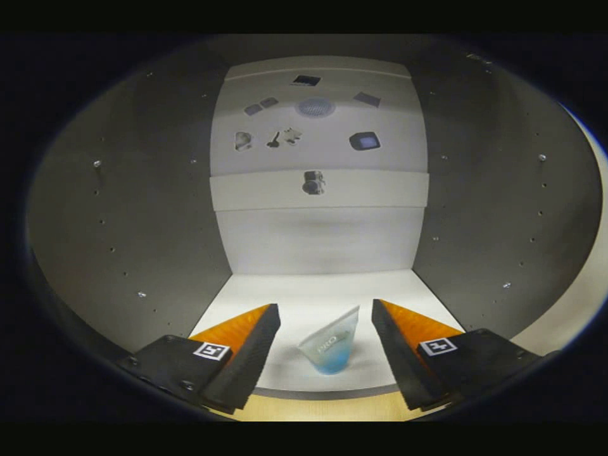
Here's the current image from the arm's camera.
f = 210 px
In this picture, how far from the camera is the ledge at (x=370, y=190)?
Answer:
13 inches
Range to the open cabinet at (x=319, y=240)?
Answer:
15 inches
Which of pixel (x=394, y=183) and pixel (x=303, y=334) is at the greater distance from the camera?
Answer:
pixel (x=394, y=183)
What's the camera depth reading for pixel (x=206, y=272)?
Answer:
12 inches
